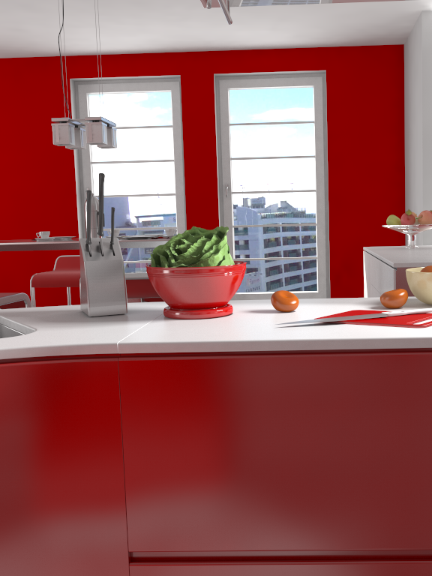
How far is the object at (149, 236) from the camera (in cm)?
442.4
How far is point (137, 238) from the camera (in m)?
3.899
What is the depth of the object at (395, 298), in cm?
156.3
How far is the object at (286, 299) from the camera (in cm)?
155.1
